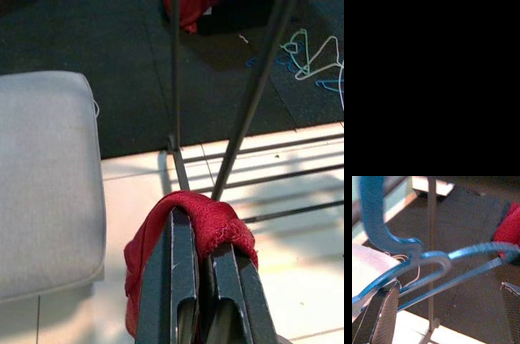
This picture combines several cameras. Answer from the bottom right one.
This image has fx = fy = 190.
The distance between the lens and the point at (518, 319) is 9 cm.
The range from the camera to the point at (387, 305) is 9 cm.
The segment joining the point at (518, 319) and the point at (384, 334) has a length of 6 cm.
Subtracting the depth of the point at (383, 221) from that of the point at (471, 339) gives 87 cm.
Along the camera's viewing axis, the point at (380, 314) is 8 cm out.
